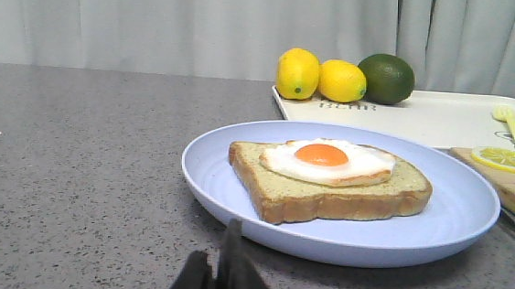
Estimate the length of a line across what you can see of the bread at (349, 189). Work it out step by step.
Real span: about 13.8 cm
Endpoints: (241, 181), (429, 196)
Span in the image = sqrt((429 - 241)^2 + (196 - 181)^2) = 189 px
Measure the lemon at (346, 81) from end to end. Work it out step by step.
Real span: about 6.1 cm
Endpoints: (321, 78), (365, 84)
Span in the image = sqrt((365 - 321)^2 + (84 - 78)^2) = 44 px
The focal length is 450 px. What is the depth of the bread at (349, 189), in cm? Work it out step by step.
Distance = focal length * real span / span in the image = 450 * 13.8 / 189 = 32.9 cm
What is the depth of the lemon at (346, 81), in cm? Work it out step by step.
Distance = focal length * real span / span in the image = 450 * 6.1 / 44 = 62.4 cm
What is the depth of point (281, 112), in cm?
59.2
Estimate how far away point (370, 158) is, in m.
0.348
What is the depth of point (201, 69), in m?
0.769
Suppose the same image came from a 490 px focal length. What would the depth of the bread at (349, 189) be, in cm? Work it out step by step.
Distance = focal length * real span / span in the image = 490 * 13.8 / 189 = 35.8 cm
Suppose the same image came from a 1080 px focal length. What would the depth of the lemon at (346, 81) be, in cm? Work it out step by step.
Distance = focal length * real span / span in the image = 1080 * 6.1 / 44 = 149.7 cm
